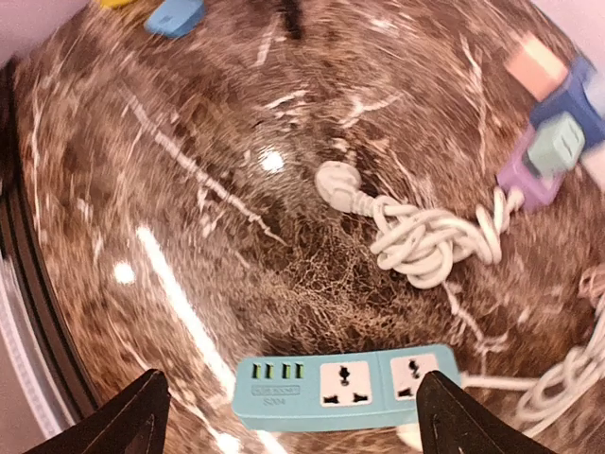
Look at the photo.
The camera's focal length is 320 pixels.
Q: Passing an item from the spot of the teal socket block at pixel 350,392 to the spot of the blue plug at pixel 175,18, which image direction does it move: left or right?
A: left
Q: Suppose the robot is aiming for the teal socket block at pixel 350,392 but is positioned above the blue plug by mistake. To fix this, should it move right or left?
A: right
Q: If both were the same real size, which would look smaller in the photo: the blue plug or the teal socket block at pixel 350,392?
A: the blue plug
